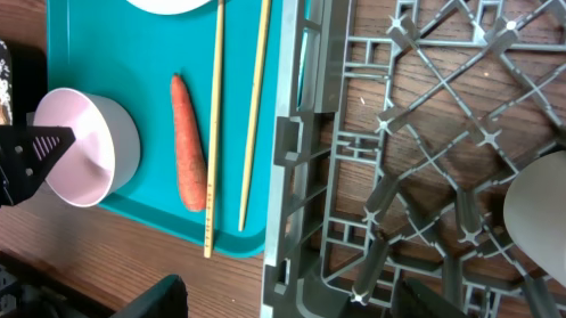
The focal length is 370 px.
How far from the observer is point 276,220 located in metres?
0.226

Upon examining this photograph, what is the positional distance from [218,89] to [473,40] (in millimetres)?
206

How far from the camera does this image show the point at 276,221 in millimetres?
226

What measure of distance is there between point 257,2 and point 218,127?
0.113 metres

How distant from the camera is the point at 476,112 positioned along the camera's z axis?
25.8 cm

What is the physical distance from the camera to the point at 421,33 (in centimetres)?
25.1

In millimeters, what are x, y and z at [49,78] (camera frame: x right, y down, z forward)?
(-260, -90, 413)

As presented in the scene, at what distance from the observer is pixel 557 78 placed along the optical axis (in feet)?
0.774

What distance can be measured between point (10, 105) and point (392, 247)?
48.5cm

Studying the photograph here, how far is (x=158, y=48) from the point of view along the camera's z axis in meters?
0.362

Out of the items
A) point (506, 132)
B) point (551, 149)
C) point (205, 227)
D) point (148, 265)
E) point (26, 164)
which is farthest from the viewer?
point (148, 265)

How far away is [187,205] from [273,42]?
170mm

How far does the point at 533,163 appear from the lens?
0.219 metres

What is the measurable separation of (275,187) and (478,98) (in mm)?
157

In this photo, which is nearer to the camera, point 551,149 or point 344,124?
point 551,149

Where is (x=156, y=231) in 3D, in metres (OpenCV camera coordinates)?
(-0.140, 0.081, 0.412)

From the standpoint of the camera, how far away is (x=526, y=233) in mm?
194

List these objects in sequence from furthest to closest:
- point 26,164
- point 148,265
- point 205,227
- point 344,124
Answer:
point 148,265 → point 205,227 → point 26,164 → point 344,124

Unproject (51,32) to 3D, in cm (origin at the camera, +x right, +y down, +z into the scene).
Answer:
(-25.0, -13.7, 40.2)

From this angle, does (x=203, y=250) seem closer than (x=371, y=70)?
No

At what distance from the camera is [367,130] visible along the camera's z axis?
28.8cm

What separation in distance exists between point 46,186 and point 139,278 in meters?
0.177
